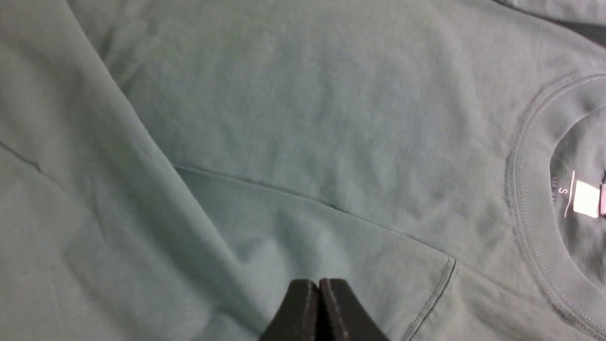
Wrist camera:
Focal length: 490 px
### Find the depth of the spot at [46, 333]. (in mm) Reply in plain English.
I'd say 247 millimetres.

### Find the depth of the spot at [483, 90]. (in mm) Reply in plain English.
I'd say 323 millimetres.

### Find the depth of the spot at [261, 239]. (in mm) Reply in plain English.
I'd say 276 millimetres.

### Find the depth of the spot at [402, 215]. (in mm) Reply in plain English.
I'd say 293 millimetres.

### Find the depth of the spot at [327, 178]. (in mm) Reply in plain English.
I'd say 292 millimetres.

